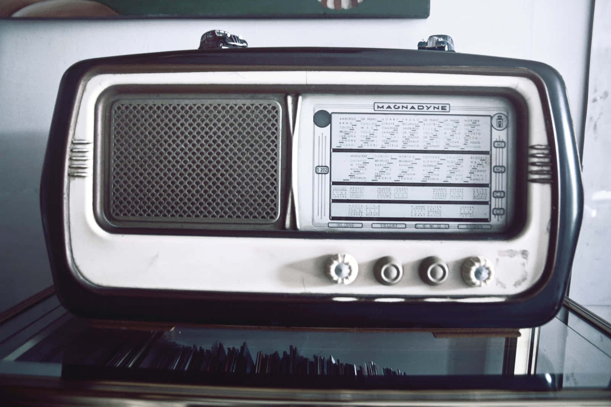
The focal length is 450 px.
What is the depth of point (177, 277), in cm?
42.8
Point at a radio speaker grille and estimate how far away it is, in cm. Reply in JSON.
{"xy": [194, 161], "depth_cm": 43.8}
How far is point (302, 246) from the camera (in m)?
0.426
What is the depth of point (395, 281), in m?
0.418
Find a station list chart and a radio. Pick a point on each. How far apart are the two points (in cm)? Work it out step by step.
Station list chart: at (411, 169), depth ≈ 43.5 cm
Radio: at (312, 187), depth ≈ 44.1 cm
Gap across the image ≈ 9.7 cm
Depth gap = 44.1 - 43.5 = 0.6 cm
Straight-line distance = sqrt(gap across the image^2 + depth gap^2) = sqrt(9.7^2 + 0.6^2) = 9.7 cm
